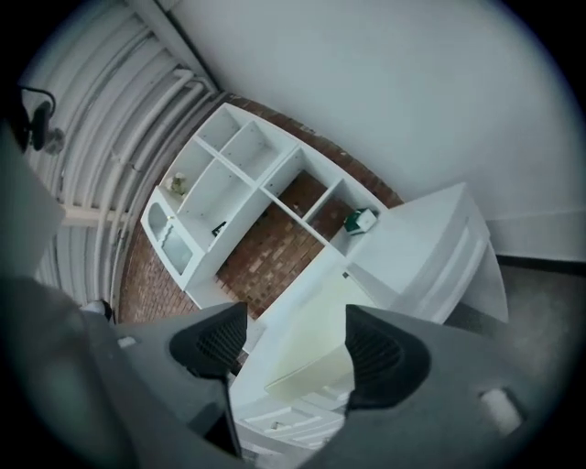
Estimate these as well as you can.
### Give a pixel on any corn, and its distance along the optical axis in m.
I don't see any corn in this image.

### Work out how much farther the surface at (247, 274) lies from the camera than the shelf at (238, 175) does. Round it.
0.30 m

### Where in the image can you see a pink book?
The camera can't see the pink book from here.

